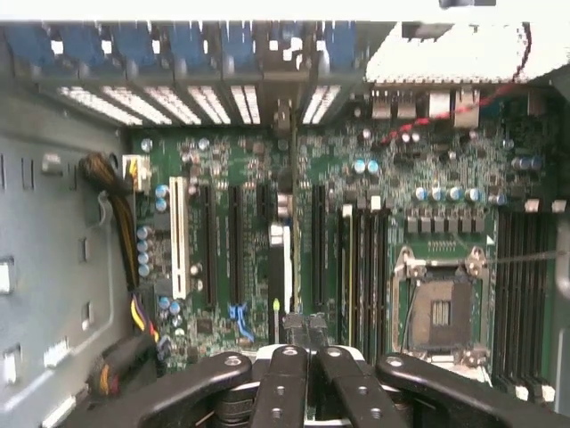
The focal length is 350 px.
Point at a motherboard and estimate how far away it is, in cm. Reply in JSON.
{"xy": [353, 226], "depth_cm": 25.7}
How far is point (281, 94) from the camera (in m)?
0.175
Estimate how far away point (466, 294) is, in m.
0.270
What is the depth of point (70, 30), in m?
0.128
